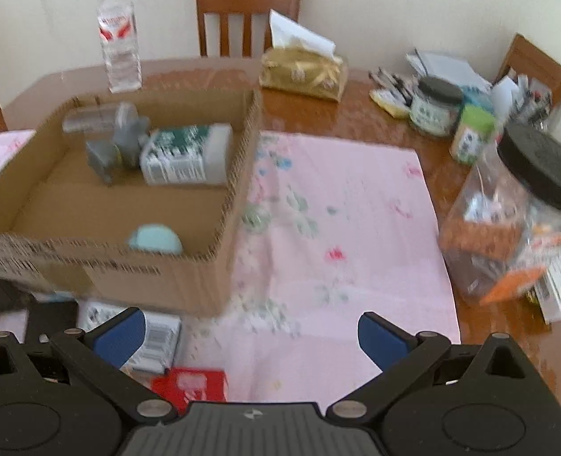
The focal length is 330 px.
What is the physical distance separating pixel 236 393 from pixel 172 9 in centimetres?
135.1

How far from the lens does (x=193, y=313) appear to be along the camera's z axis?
23.4 centimetres

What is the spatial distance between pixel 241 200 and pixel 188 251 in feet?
0.202

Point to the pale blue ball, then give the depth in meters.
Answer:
(155,238), 0.248 meters

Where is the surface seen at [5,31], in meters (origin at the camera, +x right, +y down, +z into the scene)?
(-1.328, -1.001, 0.980)

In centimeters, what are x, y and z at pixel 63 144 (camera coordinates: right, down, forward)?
(-27.6, -11.1, 34.9)

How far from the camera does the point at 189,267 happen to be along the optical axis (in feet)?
0.627

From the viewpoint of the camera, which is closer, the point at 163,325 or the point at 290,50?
the point at 163,325

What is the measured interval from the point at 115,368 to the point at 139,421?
0.021 m

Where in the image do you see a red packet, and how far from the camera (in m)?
(190, 382), 0.185 m

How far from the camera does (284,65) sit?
1.579ft

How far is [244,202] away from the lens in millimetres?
308

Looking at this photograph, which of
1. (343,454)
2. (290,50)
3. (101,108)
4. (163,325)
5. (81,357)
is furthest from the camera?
(290,50)

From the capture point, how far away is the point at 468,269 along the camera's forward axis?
26.6cm

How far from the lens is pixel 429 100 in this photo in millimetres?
414

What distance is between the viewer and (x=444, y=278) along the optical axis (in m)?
0.283

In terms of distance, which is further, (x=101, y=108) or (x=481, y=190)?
(x=101, y=108)

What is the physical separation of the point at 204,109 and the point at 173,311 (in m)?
0.249

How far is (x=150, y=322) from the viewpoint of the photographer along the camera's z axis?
8.96 inches
